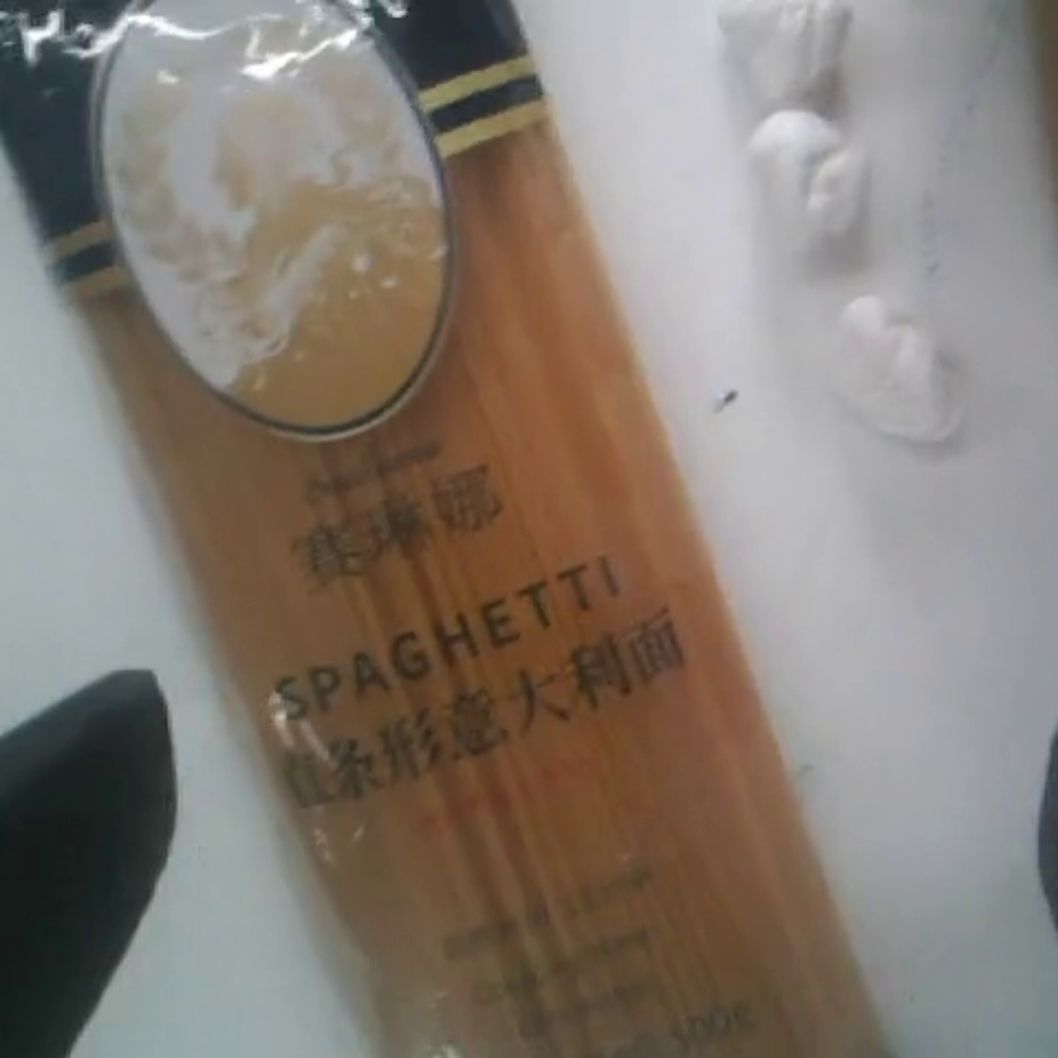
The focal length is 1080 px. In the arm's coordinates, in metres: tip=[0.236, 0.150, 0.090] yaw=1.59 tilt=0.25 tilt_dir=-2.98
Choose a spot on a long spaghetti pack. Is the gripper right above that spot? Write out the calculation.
Long spaghetti pack: at (490, 660)
Where the gripper would land: (623, 636)
Gap right in the image ≈ -0.022 m
Gap up in the image ≈ -0.004 m
Image right, in the arm's axes = (cos(yaw), sin(yaw)) = (cos(1.59), sin(1.59)) = (-0.019, 1.000)
Image up, in the arm's axes = (-sin(yaw), cos(yaw)) = (-1.000, -0.019)
Move = gap right × image right + gap up × image up = -0.022 × (-0.019, 1.000) + (-0.004) × (-1.000, -0.019) = (0.004, -0.022) m
New position = tip + move = (0.236, 0.150) + (0.004, -0.022) = (0.240, 0.128) m
Length of the move = √(0.004² + (-0.022)²) = 0.022 m
Lined up (within 0.02 m)? 0.022 ≥ 0.02, so no
